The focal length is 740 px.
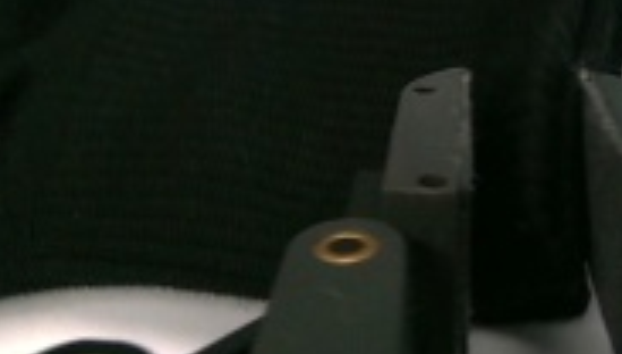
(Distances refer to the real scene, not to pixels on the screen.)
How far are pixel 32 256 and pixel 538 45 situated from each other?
8.4 cm

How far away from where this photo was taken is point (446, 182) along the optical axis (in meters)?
0.072

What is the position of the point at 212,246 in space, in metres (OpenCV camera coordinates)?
(-0.014, 0.010, 0.115)

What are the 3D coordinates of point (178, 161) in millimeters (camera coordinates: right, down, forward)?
(-20, -3, 126)

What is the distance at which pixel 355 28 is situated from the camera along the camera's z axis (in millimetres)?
132

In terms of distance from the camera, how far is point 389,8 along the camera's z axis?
0.132 m

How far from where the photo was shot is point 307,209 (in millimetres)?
112

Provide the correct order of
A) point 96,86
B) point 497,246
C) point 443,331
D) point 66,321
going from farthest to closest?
1. point 96,86
2. point 66,321
3. point 497,246
4. point 443,331

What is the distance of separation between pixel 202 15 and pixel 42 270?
0.177ft

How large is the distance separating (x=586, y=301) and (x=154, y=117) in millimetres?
78

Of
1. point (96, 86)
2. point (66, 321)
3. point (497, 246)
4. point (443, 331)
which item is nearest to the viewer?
point (443, 331)

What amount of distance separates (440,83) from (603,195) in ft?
0.083

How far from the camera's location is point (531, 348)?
0.104m

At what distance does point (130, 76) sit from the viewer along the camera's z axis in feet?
0.468

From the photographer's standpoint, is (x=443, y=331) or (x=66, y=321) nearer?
(x=443, y=331)

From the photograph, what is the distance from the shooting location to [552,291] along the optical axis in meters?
0.092

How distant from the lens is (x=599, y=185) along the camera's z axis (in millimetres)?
82

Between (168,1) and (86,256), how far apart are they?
0.184 ft

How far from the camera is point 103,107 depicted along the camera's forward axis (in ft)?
0.459

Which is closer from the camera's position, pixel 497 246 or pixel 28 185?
pixel 497 246

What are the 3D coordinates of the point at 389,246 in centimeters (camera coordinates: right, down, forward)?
(0.7, 0.6, 6.8)

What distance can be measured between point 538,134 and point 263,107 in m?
0.049

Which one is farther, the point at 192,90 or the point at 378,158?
the point at 192,90
